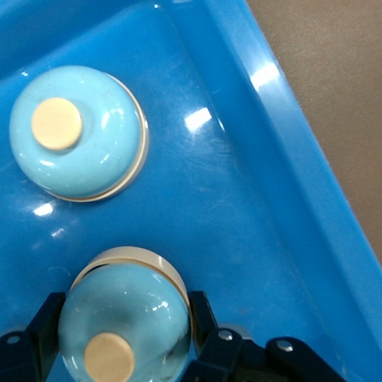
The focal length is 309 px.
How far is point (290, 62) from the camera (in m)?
0.150
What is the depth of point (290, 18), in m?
0.150
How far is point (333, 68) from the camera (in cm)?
14.9
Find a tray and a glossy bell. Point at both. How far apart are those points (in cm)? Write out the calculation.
Tray: at (305, 199), depth ≈ 12.2 cm
Glossy bell: at (125, 323), depth ≈ 12.0 cm
Difference across the image ≈ 8.6 cm
Depth difference = 12.2 - 12.0 = 0.2 cm
Distance = √(difference across the image² + depth difference²) = √(8.6² + 0.2²) = 8.6 cm
